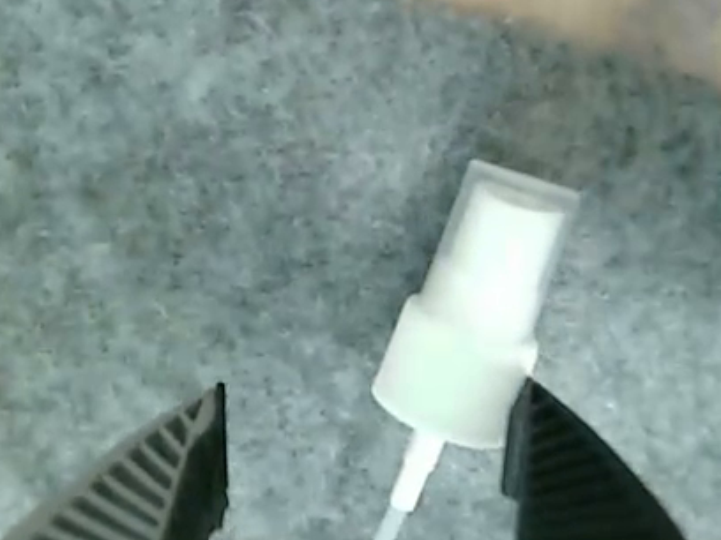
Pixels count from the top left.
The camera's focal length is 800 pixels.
In the actual world, pixel x=714, y=115 is how far from pixel x=698, y=78?
It comes to 0.7 cm.
Who is nearer to the camera, pixel x=624, y=405 or pixel x=714, y=115?
Closer: pixel x=714, y=115
Let me check the distance from pixel x=163, y=396 to pixel x=9, y=304.
3.3 cm or so.
depth from camera for pixel x=237, y=293
Somewhere near 14.2 cm.
